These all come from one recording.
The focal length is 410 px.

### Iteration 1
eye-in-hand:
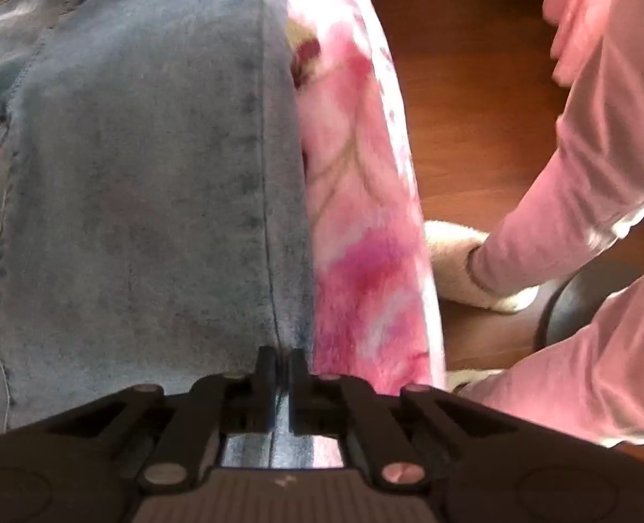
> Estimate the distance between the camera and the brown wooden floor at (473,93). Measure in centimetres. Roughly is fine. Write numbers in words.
Seventy-nine centimetres
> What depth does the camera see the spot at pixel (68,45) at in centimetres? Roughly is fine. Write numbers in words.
Twenty-five centimetres

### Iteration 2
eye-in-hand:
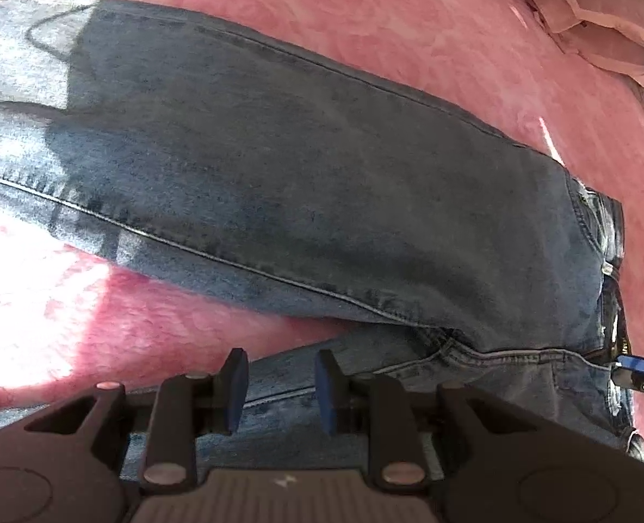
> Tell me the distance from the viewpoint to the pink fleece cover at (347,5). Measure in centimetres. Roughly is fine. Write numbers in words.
Thirty-five centimetres

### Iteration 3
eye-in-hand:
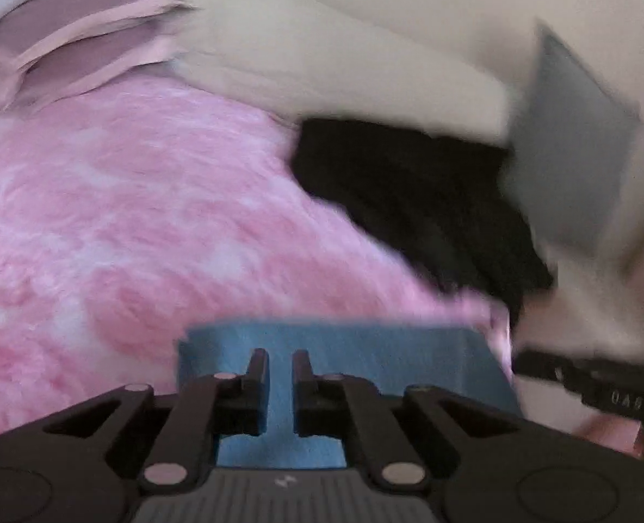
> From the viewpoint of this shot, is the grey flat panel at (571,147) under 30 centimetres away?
No

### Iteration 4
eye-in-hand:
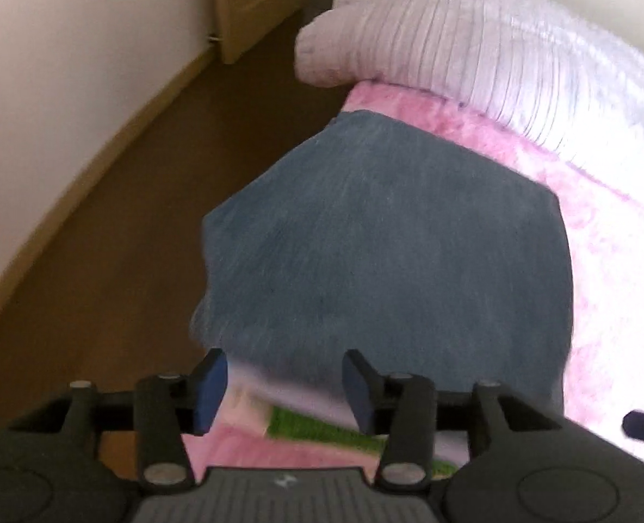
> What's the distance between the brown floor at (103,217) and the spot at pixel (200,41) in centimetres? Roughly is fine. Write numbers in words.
Seventy-five centimetres
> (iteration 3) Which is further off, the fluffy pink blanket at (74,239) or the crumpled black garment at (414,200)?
The crumpled black garment
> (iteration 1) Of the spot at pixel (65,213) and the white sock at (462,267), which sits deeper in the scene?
The white sock at (462,267)
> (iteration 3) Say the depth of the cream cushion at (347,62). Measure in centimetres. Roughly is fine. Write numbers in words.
Seventy-one centimetres
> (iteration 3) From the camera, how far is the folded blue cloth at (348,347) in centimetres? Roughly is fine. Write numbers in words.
Twenty-five centimetres
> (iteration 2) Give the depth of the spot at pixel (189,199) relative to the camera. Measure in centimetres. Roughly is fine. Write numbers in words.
Twenty-one centimetres
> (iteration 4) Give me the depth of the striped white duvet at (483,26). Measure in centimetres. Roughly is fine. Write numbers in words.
Sixty centimetres
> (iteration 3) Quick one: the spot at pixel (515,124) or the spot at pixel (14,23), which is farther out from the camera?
The spot at pixel (515,124)
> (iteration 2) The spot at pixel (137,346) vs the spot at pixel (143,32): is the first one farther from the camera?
No
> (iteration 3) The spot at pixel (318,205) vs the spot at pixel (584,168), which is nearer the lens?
The spot at pixel (318,205)
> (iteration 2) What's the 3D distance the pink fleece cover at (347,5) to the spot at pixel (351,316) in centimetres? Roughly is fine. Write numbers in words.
Thirty-one centimetres
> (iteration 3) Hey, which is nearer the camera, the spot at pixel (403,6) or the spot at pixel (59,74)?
The spot at pixel (59,74)
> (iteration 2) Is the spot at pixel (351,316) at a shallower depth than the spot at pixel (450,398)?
No
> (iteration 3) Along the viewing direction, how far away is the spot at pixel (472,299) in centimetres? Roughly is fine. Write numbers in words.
Forty-seven centimetres
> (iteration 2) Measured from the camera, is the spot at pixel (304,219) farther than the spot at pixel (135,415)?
Yes
